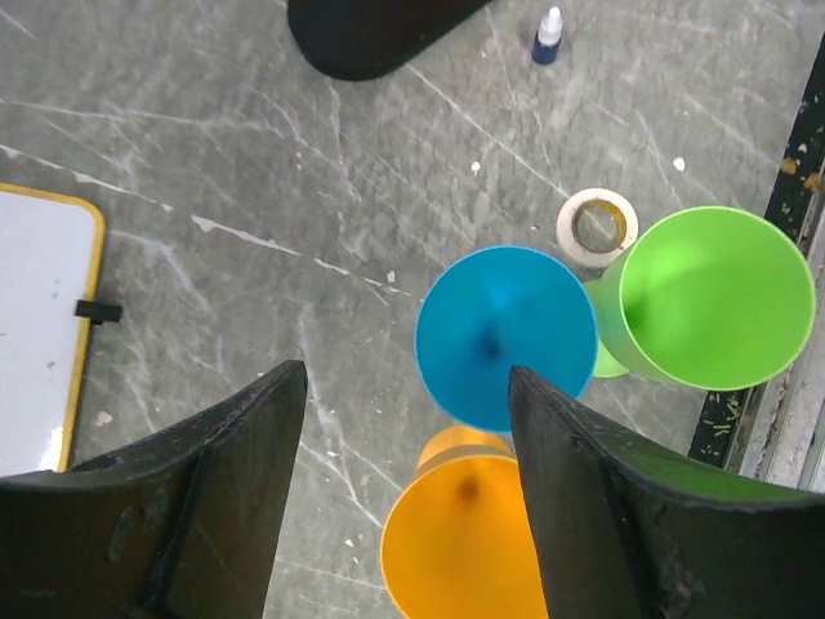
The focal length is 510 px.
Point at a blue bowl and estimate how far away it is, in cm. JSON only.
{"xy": [508, 306], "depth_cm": 26.6}
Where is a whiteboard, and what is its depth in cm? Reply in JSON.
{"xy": [49, 231], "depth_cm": 38.2}
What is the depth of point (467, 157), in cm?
40.8
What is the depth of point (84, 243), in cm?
39.3
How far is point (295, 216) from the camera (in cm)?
41.3
